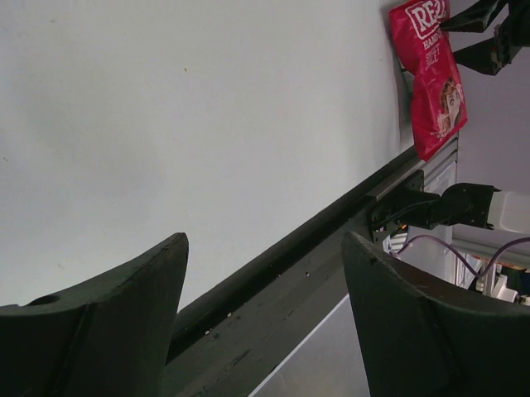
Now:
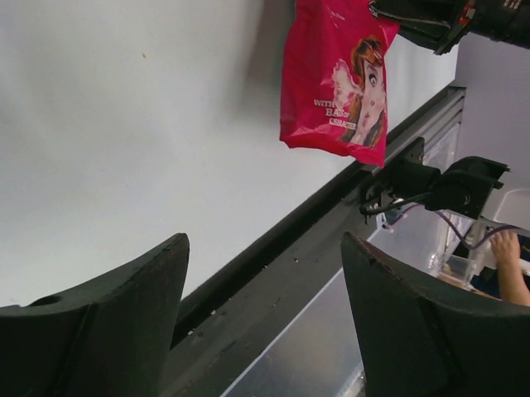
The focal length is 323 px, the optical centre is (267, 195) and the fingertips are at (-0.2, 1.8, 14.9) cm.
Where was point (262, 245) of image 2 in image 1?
[275, 256]
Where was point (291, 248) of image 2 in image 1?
[303, 261]
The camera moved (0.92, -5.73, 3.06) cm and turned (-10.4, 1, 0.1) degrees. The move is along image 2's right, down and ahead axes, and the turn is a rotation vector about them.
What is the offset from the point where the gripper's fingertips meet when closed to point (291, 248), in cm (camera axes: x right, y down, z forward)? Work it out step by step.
Match in image 1: (303, 261)
Lens distortion: small
Without the rotation = (303, 261) rotated by (10.4, -1, -0.1) degrees = (297, 201)
Disparity in y = 201 − 248 = -47 px
Pixels from centre = 201 − 195 = 6 px
Depth = (focal length × move down − pixels from centre × move ahead) ÷ disparity = (323 × (-5.73) − 6 × 3.06) ÷ (-47) = (-1850.79 − 18.36) ÷ (-47) = -1869.15 ÷ (-47) = 39.8 cm
Right of the camera = (x − centre x) × depth ÷ focal length = (291 − 267) × 39.8 ÷ 323 = 3.0 cm
Down from the camera = (y − centre y) × depth ÷ focal length = (248 − 195) × 39.8 ÷ 323 = 6.5 cm
From the fingertips = (right, down, depth) − fingertips = (3.0, 6.5, 39.8) − (-0.2, 1.8, 14.9) = (3.2, 4.7, 24.9) cm
Between the fingers? no
